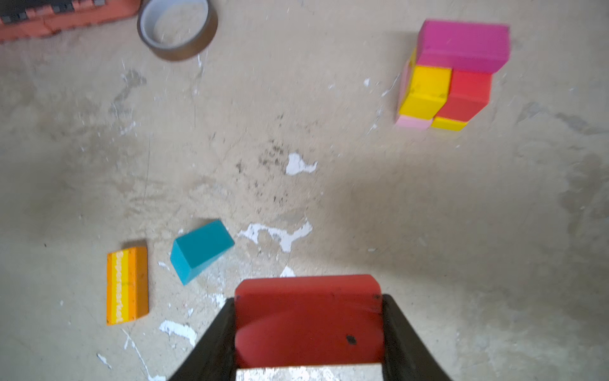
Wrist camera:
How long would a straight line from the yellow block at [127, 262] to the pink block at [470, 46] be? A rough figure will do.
32 cm

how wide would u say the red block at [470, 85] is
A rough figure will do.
3 cm

